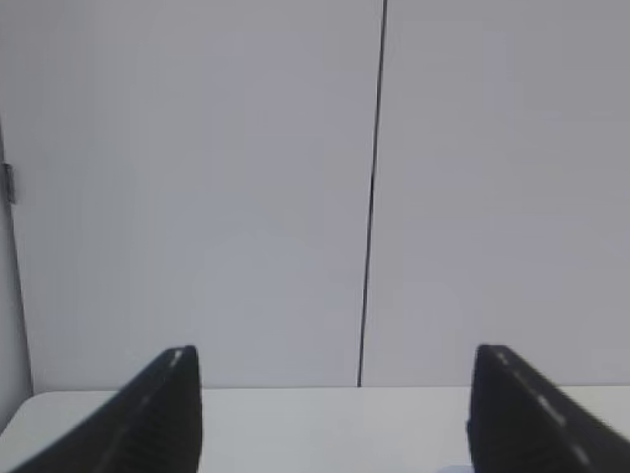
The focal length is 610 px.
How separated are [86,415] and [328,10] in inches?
20.43

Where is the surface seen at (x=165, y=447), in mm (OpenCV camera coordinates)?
(-23, 33, 97)

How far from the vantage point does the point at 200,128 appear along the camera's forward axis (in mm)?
651

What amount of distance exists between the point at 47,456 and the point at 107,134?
616 mm

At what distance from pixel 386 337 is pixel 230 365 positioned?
19.5cm

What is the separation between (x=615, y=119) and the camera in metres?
0.668

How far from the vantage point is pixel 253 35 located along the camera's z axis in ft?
2.038

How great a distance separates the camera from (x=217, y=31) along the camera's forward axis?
61.9 cm

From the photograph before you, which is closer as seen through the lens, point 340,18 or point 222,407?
point 340,18

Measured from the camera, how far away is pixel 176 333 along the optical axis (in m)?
0.733

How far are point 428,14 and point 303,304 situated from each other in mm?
351

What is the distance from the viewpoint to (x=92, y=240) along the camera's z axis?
0.688 meters

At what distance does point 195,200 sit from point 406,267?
25.5 centimetres

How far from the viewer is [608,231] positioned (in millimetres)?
714

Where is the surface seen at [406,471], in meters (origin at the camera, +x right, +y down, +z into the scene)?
(0.095, 0.243, 0.637)

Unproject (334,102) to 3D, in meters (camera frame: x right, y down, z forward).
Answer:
(0.020, -0.143, 0.647)

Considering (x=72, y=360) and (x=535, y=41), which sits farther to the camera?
(x=72, y=360)

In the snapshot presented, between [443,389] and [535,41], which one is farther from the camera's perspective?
[443,389]

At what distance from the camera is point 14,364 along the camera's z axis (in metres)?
0.708

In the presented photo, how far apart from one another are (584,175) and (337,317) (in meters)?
0.326

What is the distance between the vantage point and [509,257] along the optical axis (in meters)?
0.719
